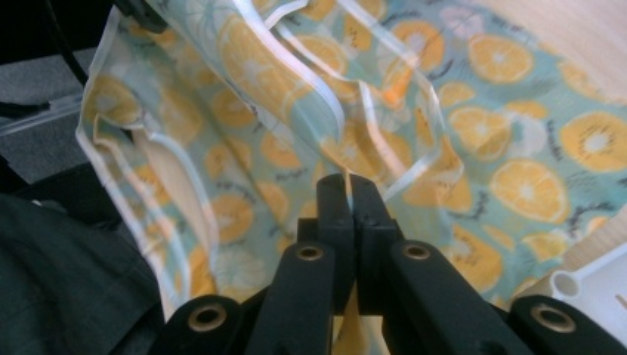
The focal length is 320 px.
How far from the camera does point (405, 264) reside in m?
0.065

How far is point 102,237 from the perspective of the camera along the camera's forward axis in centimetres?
29.5

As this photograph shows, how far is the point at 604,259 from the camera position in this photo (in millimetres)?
184

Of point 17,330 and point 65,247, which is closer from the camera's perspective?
point 17,330

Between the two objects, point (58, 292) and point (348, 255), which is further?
point (58, 292)

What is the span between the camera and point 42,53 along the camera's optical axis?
1.157 meters

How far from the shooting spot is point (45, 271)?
0.276m

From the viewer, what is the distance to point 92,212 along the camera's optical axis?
40.5 centimetres

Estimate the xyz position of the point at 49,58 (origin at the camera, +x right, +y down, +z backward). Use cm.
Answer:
(-106.7, -48.9, -129.5)

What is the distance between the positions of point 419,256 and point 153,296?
27.0cm

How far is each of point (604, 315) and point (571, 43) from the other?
274 mm

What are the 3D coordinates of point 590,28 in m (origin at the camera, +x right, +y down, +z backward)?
(0.297, -0.160, -0.341)

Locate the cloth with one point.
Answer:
(413,126)

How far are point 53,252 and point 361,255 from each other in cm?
32.2

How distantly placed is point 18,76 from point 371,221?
1.704 m

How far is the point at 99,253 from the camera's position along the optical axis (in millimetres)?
285

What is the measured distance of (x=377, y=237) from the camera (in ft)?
0.259
